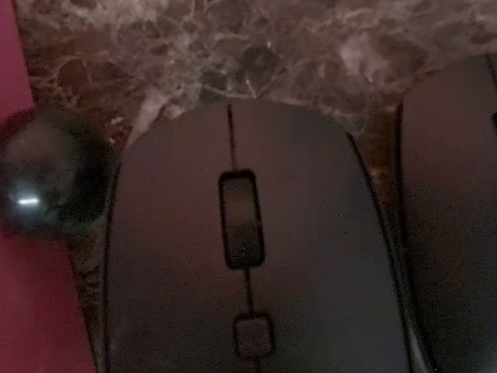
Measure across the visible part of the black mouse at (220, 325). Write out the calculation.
True size ~ 5.5 cm
Edge pixels: (103, 330), (403, 318)
Size in the image = sqrt((403 - 103)**2 + (330 - 318)**2) = 300 px
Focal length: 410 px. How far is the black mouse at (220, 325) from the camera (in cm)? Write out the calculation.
Distance from the camera = focal length * true size / size in the image = 410 * 5.5 / 300 = 7.5 cm
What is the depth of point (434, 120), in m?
0.10
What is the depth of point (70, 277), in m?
0.12
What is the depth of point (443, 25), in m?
0.12
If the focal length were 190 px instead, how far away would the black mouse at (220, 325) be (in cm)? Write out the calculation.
Distance from the camera = focal length * true size / size in the image = 190 * 5.5 / 300 = 3.5 cm
